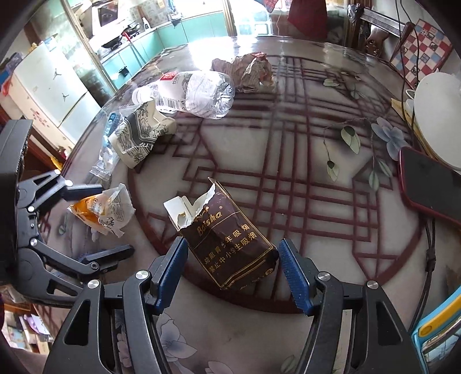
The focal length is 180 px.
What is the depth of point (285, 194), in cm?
15.1
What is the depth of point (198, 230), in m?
0.111
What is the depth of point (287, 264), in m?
0.095
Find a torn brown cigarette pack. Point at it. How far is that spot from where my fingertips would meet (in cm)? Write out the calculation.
Where the fingertips would meet: at (232, 243), depth ≈ 12.9 cm
Torn brown cigarette pack: at (228, 239), depth ≈ 10.4 cm
Forward = object depth - fingertip depth = 10.4 - 12.9 = -2.5 cm
Right of the fingertips ≈ -0.3 cm
Down from the fingertips ≈ -1.0 cm
Distance = √(forward² + right² + down²) = √((-2.5)² + (-0.3)² + (-1.0)²) = 2.7 cm
